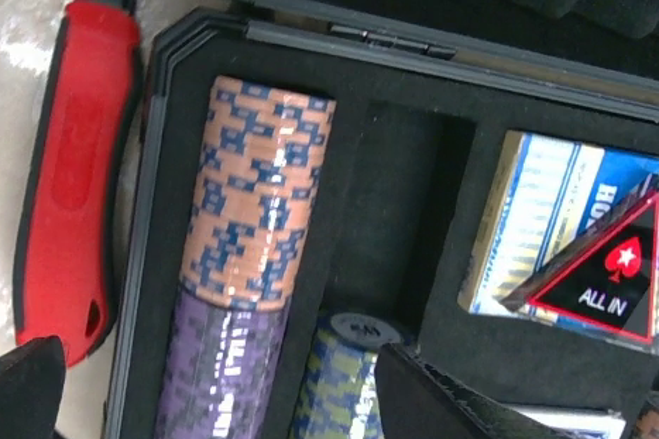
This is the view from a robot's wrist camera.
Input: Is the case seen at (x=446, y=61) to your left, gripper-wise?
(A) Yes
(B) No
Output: B
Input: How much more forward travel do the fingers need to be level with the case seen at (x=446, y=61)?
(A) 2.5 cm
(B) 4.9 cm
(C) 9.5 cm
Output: C
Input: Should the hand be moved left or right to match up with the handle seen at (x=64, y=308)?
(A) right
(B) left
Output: B
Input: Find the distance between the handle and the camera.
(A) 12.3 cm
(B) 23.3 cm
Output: B
